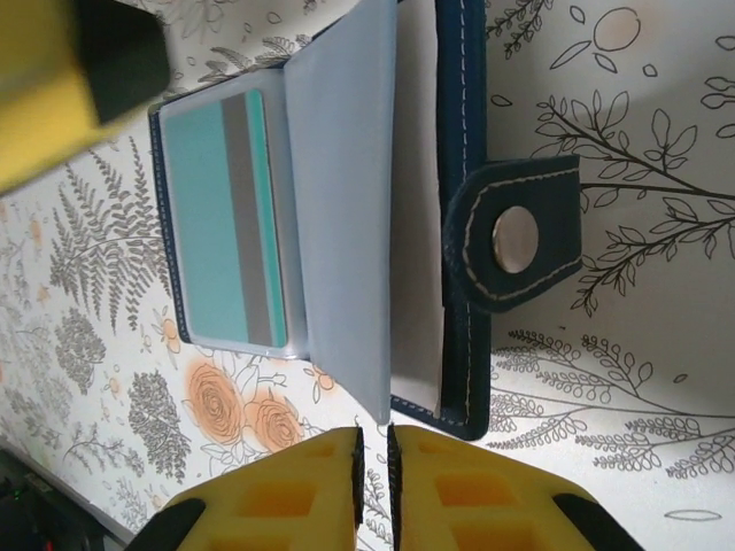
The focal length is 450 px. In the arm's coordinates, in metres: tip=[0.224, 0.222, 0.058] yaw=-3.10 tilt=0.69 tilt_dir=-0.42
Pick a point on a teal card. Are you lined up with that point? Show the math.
Teal card: at (224, 218)
Going straight down, the gripper lands at: (420, 413)
Error right in the picture ~ -0.087 m
Error up in the picture ~ 0.047 m
Picture right, in the arm's axes = (cos(yaw), sin(yaw)) = (cos(-3.10), sin(-3.10)) = (-0.999, -0.042)
Picture up, in the arm's axes = (-sin(yaw), cos(yaw)) = (0.042, -0.999)
Move = error right * picture right + error up * picture up = -0.087 * (-0.999, -0.042) + 0.047 * (0.042, -0.999) = (0.089, -0.043) m
New position = tip + move = (0.224, 0.222) + (0.089, -0.043) = (0.313, 0.179) m
Distance to move = sqrt(0.089**2 + (-0.043)**2) = 0.099 m
Lined up (within 0.02 m)? 0.099 >= 0.02, so no
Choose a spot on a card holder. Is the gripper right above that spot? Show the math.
Card holder: at (465, 138)
Going straight down, the gripper lands at: (420, 413)
Error right in the picture ~ 0.013 m
Error up in the picture ~ 0.063 m
Picture right, in the arm's axes = (cos(yaw), sin(yaw)) = (cos(-3.10), sin(-3.10)) = (-0.999, -0.042)
Picture up, in the arm's axes = (-sin(yaw), cos(yaw)) = (0.042, -0.999)
Move = error right * picture right + error up * picture up = 0.013 * (-0.999, -0.042) + 0.063 * (0.042, -0.999) = (-0.010, -0.063) m
New position = tip + move = (0.224, 0.222) + (-0.010, -0.063) = (0.214, 0.159) m
Distance to move = sqrt((-0.010)**2 + (-0.063)**2) = 0.064 m
Lined up (within 0.02 m)? 0.064 >= 0.02, so no
